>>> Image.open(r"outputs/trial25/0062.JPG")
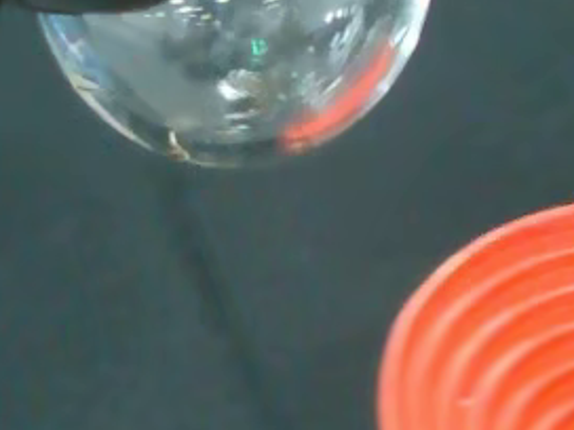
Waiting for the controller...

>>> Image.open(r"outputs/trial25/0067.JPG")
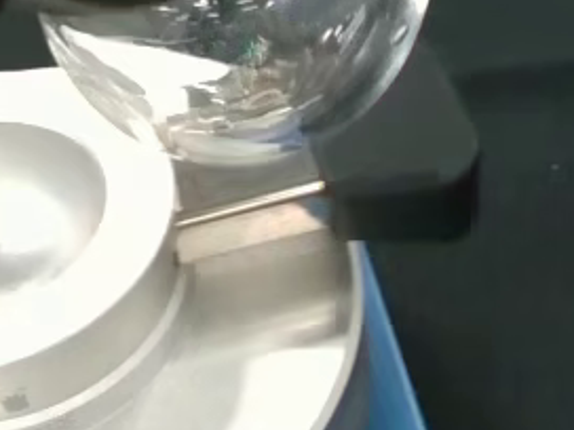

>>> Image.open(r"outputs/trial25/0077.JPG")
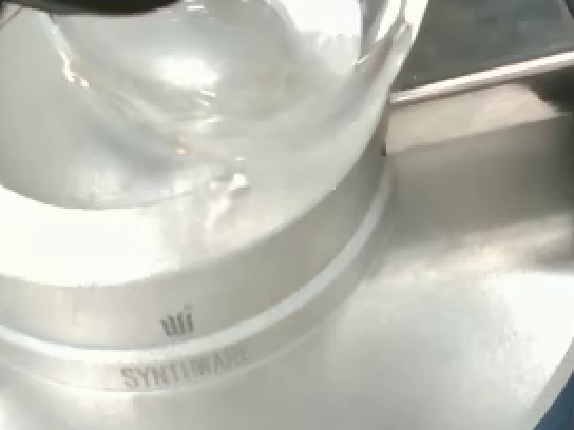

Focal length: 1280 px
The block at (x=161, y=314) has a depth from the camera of 17.5 cm.
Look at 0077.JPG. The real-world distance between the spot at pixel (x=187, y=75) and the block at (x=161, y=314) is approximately 3.5 cm.
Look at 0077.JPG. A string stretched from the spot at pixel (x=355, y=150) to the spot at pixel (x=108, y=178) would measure 3.8 cm.
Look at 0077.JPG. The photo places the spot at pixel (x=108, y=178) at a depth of 19.1 cm.
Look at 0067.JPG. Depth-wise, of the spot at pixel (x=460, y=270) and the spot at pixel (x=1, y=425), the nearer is the spot at pixel (x=1, y=425).
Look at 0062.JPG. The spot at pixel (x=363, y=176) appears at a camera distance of 34.9 cm.
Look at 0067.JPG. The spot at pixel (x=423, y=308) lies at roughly 36.3 cm from the camera.
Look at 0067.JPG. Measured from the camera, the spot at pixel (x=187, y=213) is 24.2 cm away.
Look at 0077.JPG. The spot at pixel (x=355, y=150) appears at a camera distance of 17.9 cm.
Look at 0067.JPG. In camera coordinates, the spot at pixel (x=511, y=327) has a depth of 35.7 cm.
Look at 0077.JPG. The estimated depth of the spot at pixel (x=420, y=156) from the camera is 20.5 cm.
